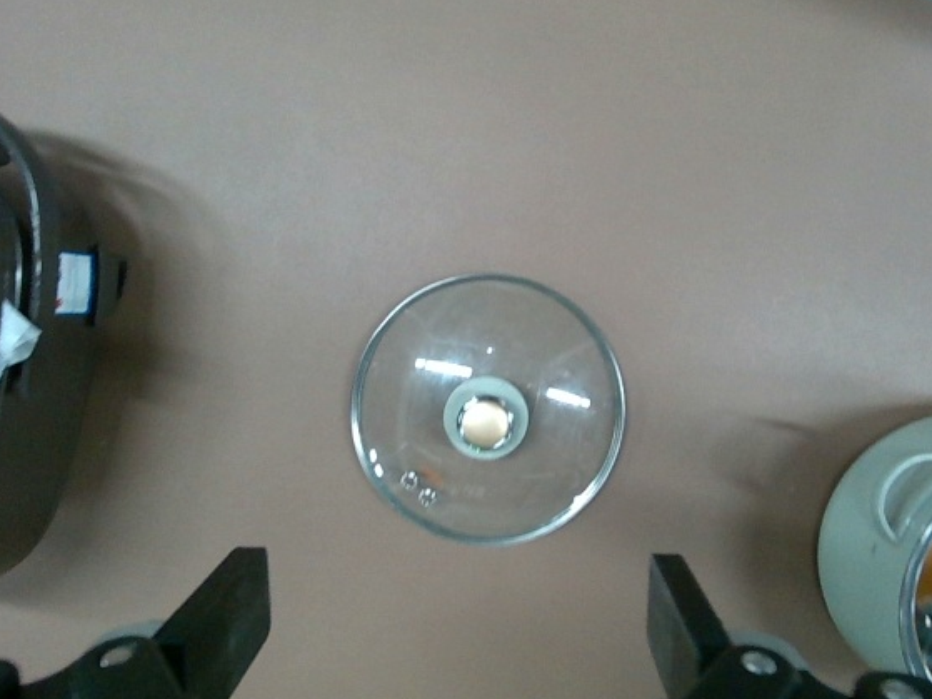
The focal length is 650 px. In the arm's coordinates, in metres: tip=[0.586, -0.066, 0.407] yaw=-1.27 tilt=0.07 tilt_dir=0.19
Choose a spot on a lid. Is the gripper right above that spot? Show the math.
Lid: pixel (489, 409)
Spot straight below the gripper: (485, 411)
Gap right in the picture: about 0.003 m
Gap up in the picture: about 0.001 m
Picture right, in the arm's axes = (cos(yaw), sin(yaw)) = (cos(-1.27), sin(-1.27)) = (0.296, -0.955)
Picture up, in the arm's axes = (-sin(yaw), cos(yaw)) = (0.955, 0.296)
Move = gap right * picture right + gap up * picture up = 0.003 * (0.296, -0.955) + 0.001 * (0.955, 0.296) = (0.002, -0.003) m
New position = tip + move = (0.586, -0.066) + (0.002, -0.003) = (0.588, -0.069) m
Length of the move = sqrt(0.002^2 + (-0.003)^2) = 0.004 m
Lined up (within 0.02 m)? 0.004 < 0.02, so yes
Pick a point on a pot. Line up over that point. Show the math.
Pot: pixel (896, 521)
Spot straight below the gripper: (485, 411)
Gap right in the picture: about 0.302 m
Gap up in the picture: about -0.080 m
Picture right, in the arm's axes = (cos(yaw), sin(yaw)) = (cos(-1.27), sin(-1.27)) = (0.296, -0.955)
Picture up, in the arm's axes = (-sin(yaw), cos(yaw)) = (0.955, 0.296)
Move = gap right * picture right + gap up * picture up = 0.302 * (0.296, -0.955) + (-0.080) * (0.955, 0.296) = (0.013, -0.312) m
New position = tip + move = (0.586, -0.066) + (0.013, -0.312) = (0.599, -0.378) m
Length of the move = sqrt(0.013^2 + (-0.312)^2) = 0.312 m
Lined up before moving (within 0.02 m)? 0.312 >= 0.02, so no
